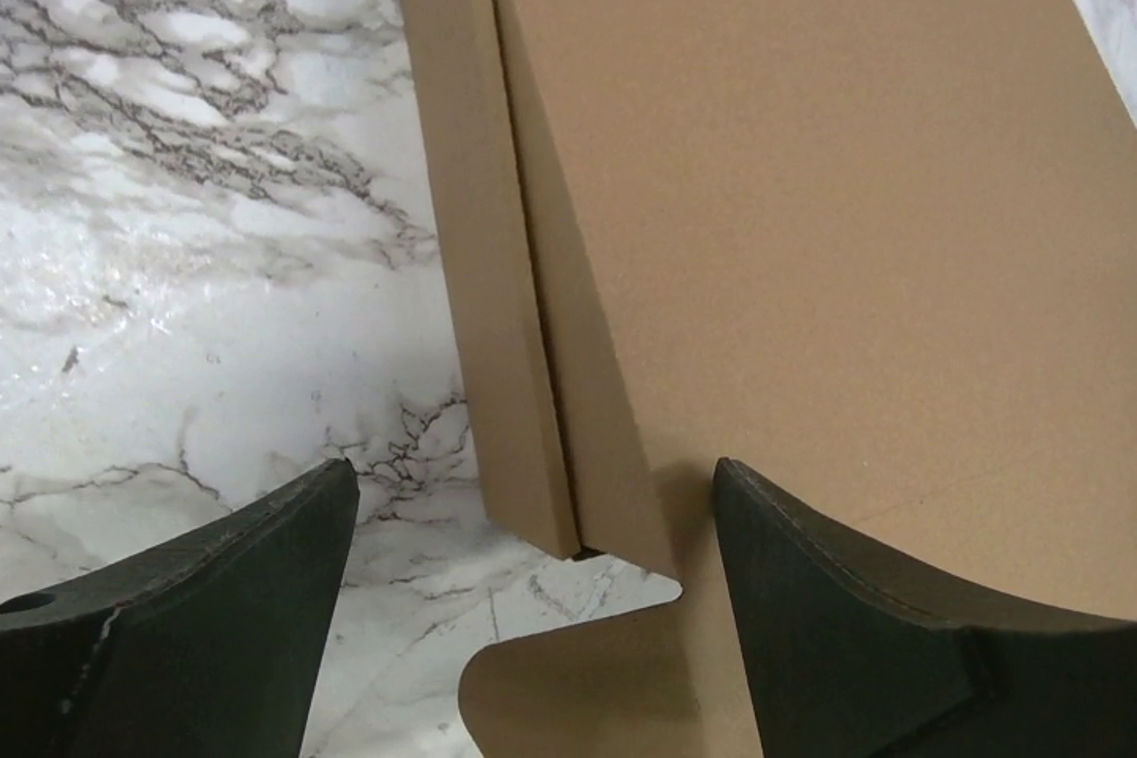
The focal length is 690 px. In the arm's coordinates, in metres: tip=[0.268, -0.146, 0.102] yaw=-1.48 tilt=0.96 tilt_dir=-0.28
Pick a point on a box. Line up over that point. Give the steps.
Box: at (821, 264)
Spot straight below the gripper: (419, 443)
Error right in the image ~ 0.082 m
Error up in the image ~ 0.051 m
Image right, in the arm's axes = (cos(yaw), sin(yaw)) = (cos(-1.48), sin(-1.48)) = (0.091, -0.996)
Image up, in the arm's axes = (-sin(yaw), cos(yaw)) = (0.996, 0.091)
Move = error right * image right + error up * image up = 0.082 * (0.091, -0.996) + 0.051 * (0.996, 0.091) = (0.058, -0.077) m
Goal = tip + move = (0.268, -0.146) + (0.058, -0.077) = (0.326, -0.223) m
Length of the move = sqrt(0.058**2 + (-0.077)**2) = 0.096 m
Lined up before moving (within 0.02 m)? 0.096 >= 0.02, so no
